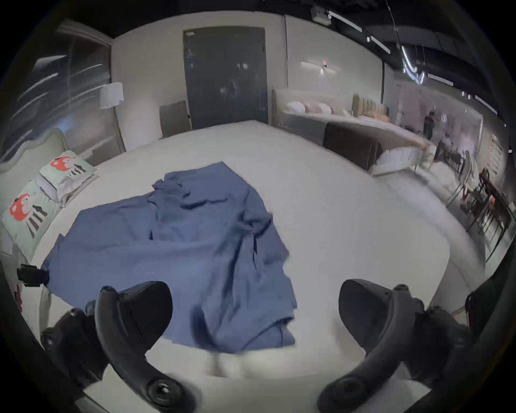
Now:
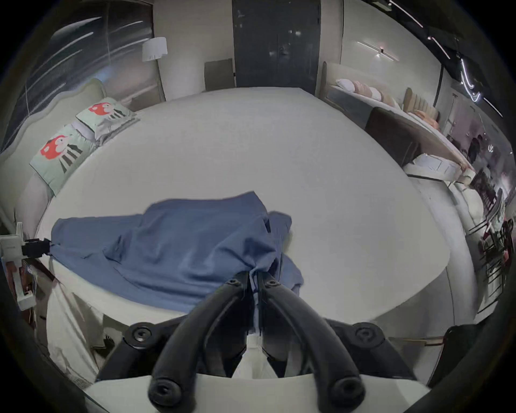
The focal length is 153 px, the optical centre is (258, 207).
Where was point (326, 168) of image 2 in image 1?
[303, 208]
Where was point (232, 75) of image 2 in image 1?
[187, 117]
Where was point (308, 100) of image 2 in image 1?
[264, 131]
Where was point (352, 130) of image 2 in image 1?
[315, 153]
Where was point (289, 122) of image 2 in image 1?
[250, 161]
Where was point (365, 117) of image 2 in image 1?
[320, 135]
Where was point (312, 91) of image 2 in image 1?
[266, 121]
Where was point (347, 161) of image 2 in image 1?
[321, 192]
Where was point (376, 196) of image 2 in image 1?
[363, 223]
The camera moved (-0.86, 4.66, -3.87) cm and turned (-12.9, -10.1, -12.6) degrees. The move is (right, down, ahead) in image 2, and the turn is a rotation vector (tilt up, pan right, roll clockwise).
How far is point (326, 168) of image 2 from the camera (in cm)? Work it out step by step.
In image 1: (303, 208)
Lens distortion: too large to triangulate
Depth by eye ~ 29.1 cm
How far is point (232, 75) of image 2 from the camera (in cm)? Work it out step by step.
In image 1: (187, 117)
Lens distortion: too large to triangulate
Depth by eye ~ 143.7 cm
